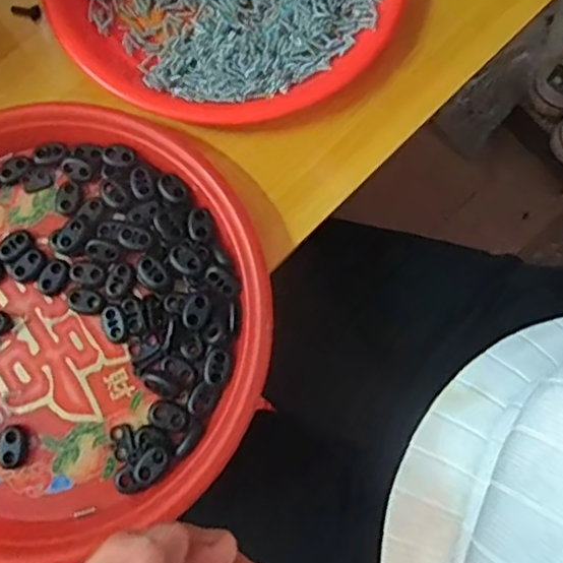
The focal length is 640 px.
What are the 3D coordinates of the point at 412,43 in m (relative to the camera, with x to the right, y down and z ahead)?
(0.081, -0.150, 0.393)

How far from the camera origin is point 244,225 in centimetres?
34.8

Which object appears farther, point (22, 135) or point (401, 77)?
point (401, 77)

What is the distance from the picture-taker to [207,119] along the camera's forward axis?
0.364m

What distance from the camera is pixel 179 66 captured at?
380 mm

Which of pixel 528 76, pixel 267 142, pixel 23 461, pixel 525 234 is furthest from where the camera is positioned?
pixel 525 234

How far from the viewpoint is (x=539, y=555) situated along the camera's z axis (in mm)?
241

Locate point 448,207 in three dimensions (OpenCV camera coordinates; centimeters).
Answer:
(24.2, -11.3, 96.2)

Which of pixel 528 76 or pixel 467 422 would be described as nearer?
pixel 467 422

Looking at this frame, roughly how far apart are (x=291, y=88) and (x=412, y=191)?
1.998 ft

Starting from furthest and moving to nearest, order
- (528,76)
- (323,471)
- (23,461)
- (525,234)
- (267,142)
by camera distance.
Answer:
1. (525,234)
2. (528,76)
3. (323,471)
4. (267,142)
5. (23,461)

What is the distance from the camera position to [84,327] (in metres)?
0.355

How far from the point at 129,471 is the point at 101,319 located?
80 mm

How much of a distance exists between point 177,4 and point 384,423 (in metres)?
0.340

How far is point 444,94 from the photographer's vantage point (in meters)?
0.402

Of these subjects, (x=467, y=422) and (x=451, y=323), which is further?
(x=451, y=323)

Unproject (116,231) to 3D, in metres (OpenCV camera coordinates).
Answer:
(-0.095, -0.029, 0.357)

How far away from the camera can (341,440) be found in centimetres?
50.8

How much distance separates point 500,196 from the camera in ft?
3.161

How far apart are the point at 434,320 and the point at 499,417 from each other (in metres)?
0.165

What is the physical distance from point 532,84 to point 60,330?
0.754 m

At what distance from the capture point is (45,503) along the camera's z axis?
34.5cm

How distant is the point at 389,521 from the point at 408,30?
0.284 metres
